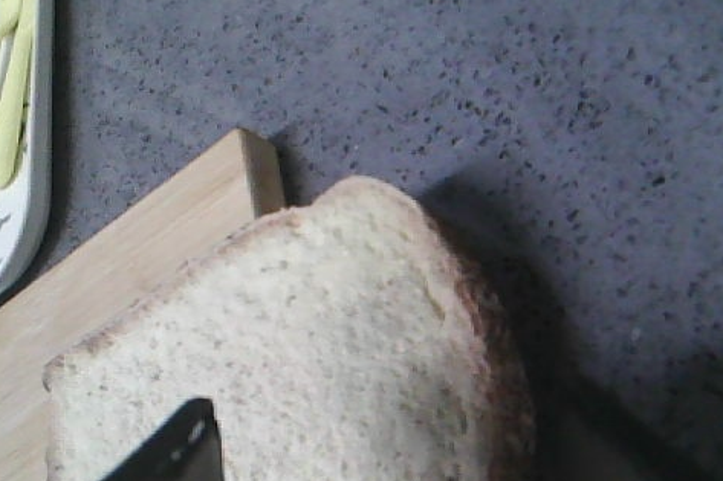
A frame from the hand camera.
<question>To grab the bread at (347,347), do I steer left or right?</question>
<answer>left</answer>
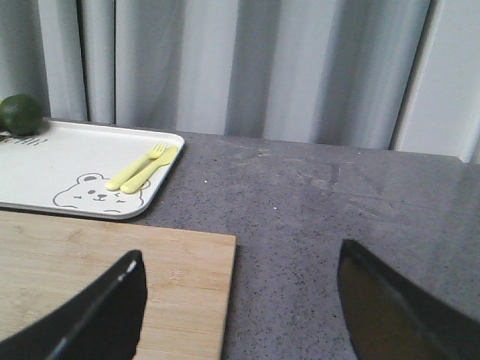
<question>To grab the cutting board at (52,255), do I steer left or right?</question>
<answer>left</answer>
